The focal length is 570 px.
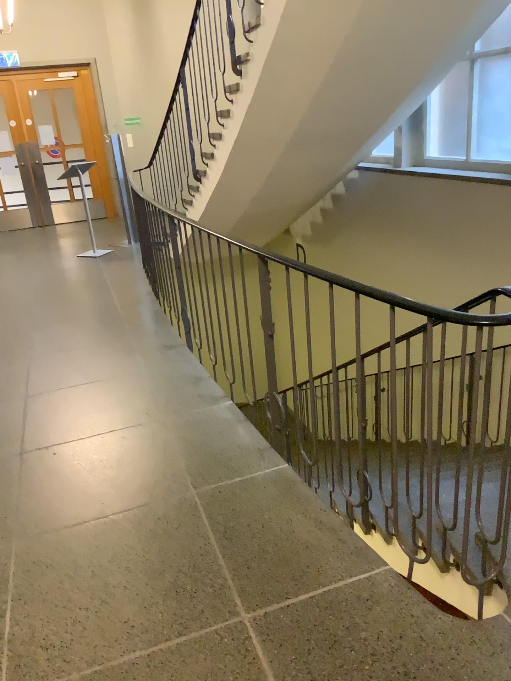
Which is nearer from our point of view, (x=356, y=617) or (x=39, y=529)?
(x=356, y=617)

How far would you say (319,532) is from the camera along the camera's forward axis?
2.00 meters

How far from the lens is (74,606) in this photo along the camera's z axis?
70.2 inches

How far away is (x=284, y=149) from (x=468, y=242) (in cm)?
168

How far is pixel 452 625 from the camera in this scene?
1601 mm

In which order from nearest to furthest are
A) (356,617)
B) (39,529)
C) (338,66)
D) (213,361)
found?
1. (356,617)
2. (39,529)
3. (213,361)
4. (338,66)

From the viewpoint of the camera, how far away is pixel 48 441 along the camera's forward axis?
2.77 metres

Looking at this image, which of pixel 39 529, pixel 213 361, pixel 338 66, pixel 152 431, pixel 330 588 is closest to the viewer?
pixel 330 588

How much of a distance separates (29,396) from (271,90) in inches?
99.5

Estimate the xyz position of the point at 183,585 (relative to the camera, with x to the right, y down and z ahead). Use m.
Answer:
(-0.23, 0.82, 1.83)

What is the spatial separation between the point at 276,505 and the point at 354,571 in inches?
17.2

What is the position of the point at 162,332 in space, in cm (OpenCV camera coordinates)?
(-67, 0, 409)

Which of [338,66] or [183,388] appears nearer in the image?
[183,388]

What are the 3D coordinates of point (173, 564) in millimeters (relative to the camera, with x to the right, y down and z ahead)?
(-277, 786, 1922)

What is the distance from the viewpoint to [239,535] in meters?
2.03

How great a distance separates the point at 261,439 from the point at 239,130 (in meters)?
2.62

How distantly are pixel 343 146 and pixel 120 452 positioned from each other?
10.7 feet

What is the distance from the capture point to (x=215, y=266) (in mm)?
2910

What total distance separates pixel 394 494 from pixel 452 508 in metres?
0.36

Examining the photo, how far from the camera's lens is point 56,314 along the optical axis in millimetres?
4684

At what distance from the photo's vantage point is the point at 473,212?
14.8 feet

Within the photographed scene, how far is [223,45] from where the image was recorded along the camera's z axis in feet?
13.9
